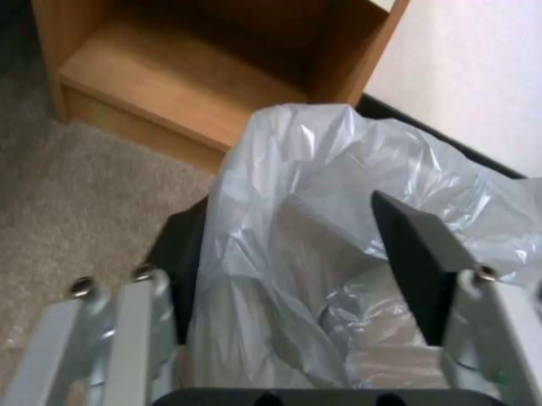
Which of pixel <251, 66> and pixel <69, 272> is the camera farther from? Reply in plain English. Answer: Probably pixel <251, 66>.
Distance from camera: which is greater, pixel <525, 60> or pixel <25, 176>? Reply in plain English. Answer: Pixel <525, 60>, it's more distant.
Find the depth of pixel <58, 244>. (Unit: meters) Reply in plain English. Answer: Pixel <58, 244> sits about 0.341 m away.
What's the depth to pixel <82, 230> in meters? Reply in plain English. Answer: 0.356 m, roughly.
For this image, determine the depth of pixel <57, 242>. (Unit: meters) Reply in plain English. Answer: Looks like 0.341 m.
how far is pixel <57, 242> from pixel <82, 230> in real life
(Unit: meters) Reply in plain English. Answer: About 0.027 m.
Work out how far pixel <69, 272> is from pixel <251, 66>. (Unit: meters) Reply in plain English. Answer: Roughly 0.389 m.
